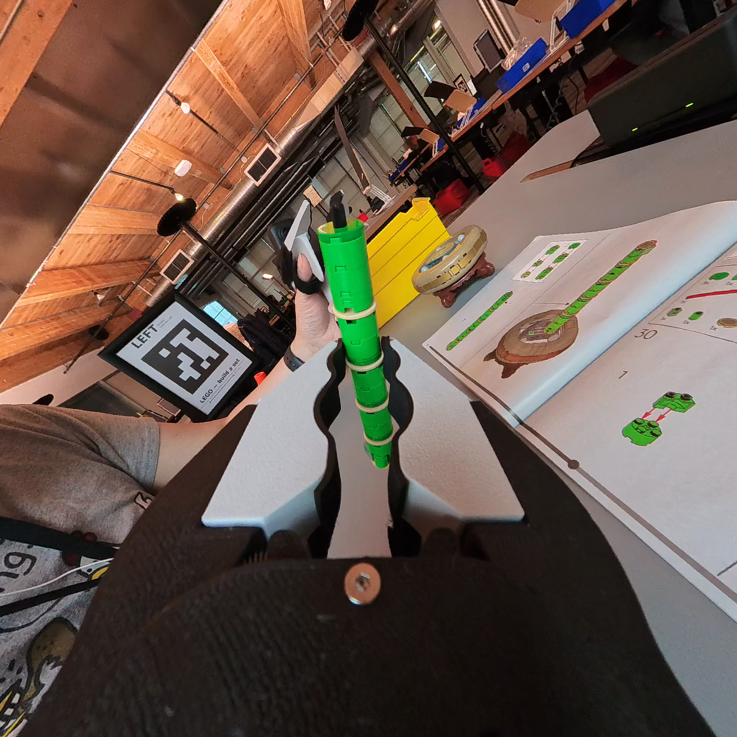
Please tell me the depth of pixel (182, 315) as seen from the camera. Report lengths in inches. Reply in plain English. In this image, the depth of pixel (182, 315) is roughly 33.5 in.
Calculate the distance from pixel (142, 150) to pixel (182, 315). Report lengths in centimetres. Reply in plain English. The estimated distance from pixel (182, 315) to pixel (142, 150) is 419.3 cm.
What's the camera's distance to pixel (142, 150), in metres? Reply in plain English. The estimated depth of pixel (142, 150) from the camera is 3.583 m.
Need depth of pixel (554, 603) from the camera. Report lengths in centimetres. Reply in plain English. The z-distance from the camera to pixel (554, 603) is 4.8 cm.
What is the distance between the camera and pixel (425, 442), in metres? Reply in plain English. Seen from the camera, pixel (425, 442) lies at a depth of 0.081 m.
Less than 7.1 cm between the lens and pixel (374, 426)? No
